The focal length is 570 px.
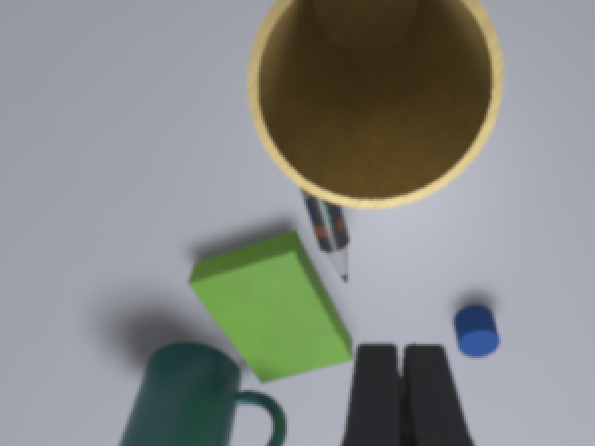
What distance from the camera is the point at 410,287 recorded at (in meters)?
0.35

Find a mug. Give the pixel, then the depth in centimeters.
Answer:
(188, 431), 33.1 centimeters

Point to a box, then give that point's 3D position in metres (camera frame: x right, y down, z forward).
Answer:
[273, 307], at (-0.013, 0.052, 0.339)

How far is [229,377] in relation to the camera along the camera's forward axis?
38.4cm

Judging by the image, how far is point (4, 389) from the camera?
430 mm

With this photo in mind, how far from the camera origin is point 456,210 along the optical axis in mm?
317

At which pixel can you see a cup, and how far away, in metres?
(375, 74), 0.255 metres

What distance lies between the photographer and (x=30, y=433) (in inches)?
18.08

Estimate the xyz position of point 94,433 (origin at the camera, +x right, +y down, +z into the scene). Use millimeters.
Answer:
(-161, 171, 454)

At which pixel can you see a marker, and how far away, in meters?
(329, 229), 0.309 meters

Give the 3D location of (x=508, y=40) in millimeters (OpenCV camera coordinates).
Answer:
(98, -81, 268)

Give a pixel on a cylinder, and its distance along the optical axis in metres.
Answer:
(476, 331), 0.334 metres

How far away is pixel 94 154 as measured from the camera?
317 mm

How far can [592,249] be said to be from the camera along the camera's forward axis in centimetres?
32.4

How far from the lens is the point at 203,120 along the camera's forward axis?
30.2 cm
